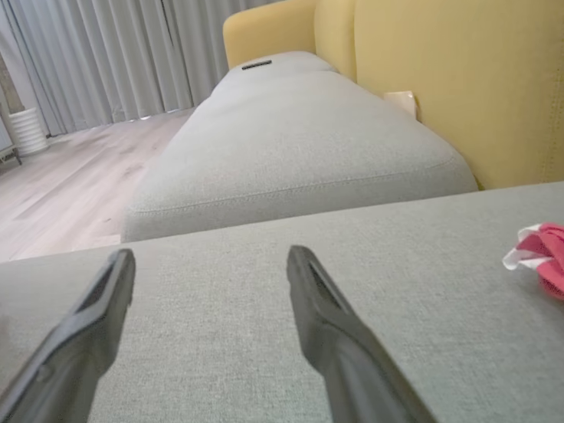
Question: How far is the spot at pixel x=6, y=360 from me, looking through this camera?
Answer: 0.230 m.

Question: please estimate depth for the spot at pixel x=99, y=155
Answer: 2.491 m.

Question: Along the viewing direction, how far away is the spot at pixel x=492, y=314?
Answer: 0.237 m.

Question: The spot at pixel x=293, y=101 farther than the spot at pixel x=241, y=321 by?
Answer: 0.727 m.

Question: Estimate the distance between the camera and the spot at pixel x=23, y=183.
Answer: 2.134 m.

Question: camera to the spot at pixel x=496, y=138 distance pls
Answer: 0.586 m.

